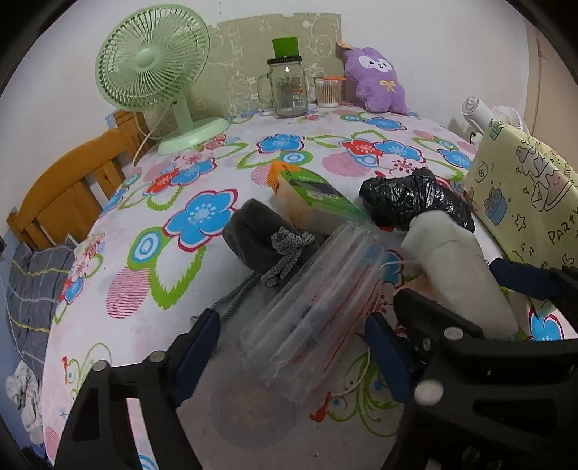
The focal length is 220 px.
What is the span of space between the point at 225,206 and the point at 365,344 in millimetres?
177

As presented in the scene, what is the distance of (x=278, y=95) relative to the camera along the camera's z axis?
0.372m

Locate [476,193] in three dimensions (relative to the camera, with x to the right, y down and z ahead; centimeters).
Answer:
(18.4, -5.8, 15.8)

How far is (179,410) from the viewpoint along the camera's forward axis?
0.095m

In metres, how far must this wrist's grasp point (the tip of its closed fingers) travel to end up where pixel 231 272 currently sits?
0.056

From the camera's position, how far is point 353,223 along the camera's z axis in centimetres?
13.6

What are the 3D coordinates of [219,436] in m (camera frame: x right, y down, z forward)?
(-0.039, 0.100, 0.085)

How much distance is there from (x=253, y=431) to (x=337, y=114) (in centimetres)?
51.9

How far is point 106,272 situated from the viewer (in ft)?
0.575

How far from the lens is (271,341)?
93 millimetres

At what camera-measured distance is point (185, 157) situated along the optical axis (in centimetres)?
33.7

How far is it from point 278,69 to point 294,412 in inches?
20.05

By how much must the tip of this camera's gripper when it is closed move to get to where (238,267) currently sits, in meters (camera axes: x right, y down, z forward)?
(-0.038, -0.024, 0.031)

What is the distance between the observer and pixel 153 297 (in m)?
0.150

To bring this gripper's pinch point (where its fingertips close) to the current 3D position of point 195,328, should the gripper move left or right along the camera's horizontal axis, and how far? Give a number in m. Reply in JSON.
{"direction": "left", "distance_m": 0.044}

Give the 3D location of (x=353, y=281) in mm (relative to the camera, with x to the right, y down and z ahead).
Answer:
(34, 15, 116)

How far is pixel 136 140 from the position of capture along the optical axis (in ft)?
1.416

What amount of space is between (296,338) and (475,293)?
95 mm

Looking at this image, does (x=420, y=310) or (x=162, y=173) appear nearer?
(x=420, y=310)

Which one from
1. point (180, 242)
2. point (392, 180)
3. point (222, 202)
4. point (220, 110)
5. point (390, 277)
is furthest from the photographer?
point (220, 110)

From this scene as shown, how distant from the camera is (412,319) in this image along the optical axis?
3.15 inches

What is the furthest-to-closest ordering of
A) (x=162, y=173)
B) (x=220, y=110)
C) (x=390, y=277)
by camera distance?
(x=220, y=110)
(x=162, y=173)
(x=390, y=277)

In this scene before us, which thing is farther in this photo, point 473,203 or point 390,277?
point 473,203

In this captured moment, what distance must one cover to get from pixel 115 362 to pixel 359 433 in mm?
172

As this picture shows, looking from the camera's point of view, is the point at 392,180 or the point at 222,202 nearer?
the point at 392,180

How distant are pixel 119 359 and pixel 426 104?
3.026 feet

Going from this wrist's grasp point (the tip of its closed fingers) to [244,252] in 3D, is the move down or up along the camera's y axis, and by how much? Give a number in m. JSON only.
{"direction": "up", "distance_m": 0.035}
